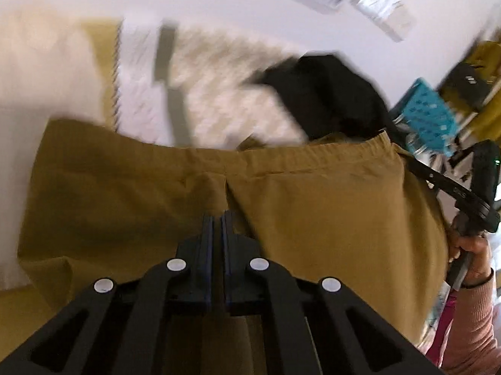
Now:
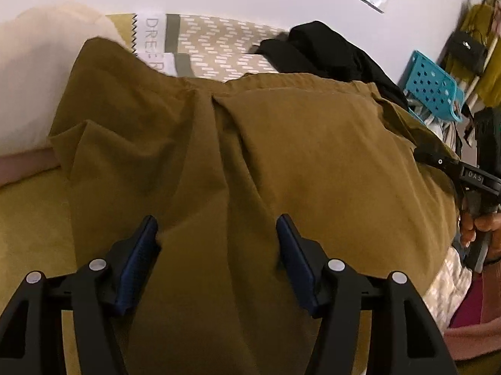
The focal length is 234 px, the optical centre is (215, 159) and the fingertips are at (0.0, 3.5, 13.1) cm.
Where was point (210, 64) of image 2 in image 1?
[208, 106]
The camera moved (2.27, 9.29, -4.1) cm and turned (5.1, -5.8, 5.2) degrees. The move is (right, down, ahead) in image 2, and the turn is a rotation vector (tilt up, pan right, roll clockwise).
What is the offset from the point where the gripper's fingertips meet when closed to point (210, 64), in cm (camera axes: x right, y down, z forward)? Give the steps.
In image 1: (208, 106)
Lens distortion: too large to triangulate
Depth by eye ~ 29.7 cm
Right of the camera ~ -0.8 cm
Down from the camera ~ -12.9 cm
Offset = (right, down, depth) - fingertips = (-0.8, -12.9, 29.7) - (0.0, 3.5, 13.1) = (-0.8, -16.4, 16.6) cm
Between the fingers? no
